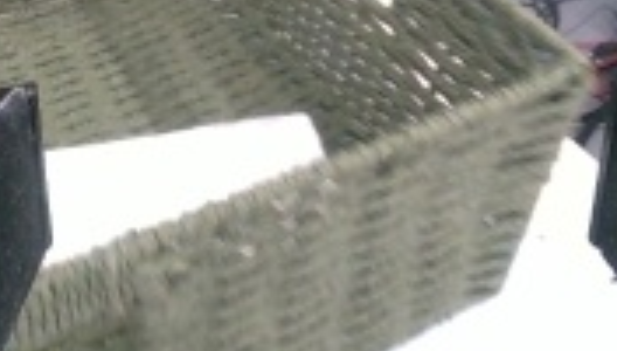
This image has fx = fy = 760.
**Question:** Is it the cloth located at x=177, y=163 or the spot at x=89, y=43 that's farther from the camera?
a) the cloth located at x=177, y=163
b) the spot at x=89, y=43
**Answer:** b

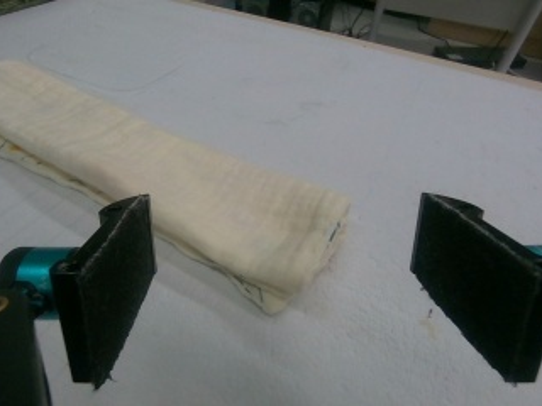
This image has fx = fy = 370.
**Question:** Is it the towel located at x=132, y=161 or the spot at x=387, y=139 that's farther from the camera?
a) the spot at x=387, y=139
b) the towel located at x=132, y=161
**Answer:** a

